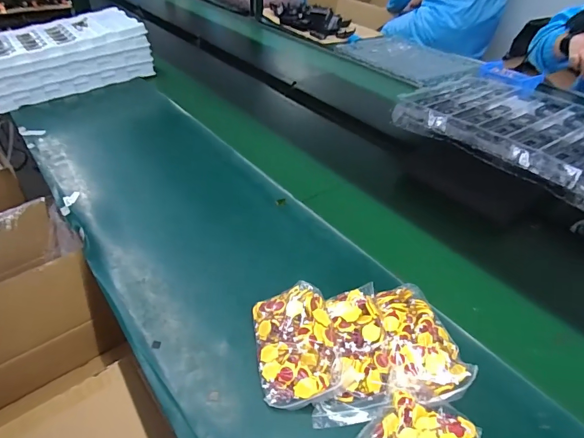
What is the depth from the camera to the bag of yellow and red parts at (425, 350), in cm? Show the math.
Opposite edges: (376, 294), (455, 399)
Real size across the view ≈ 16.1 cm
Apparent size = √((455 - 376)² + (399 - 294)²) = 131 px
Focal length ≈ 390 px
Distance from the camera = focal length × real size / apparent size = 390 × 16.1 / 131 = 47.9 cm
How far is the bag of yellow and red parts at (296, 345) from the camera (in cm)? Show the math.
Opposite edges: (284, 291), (307, 405)
Real size across the view ≈ 13.9 cm
Apparent size = √((307 - 284)² + (405 - 291)²) = 116 px
Distance from the camera = focal length × real size / apparent size = 390 × 13.9 / 116 = 46.7 cm
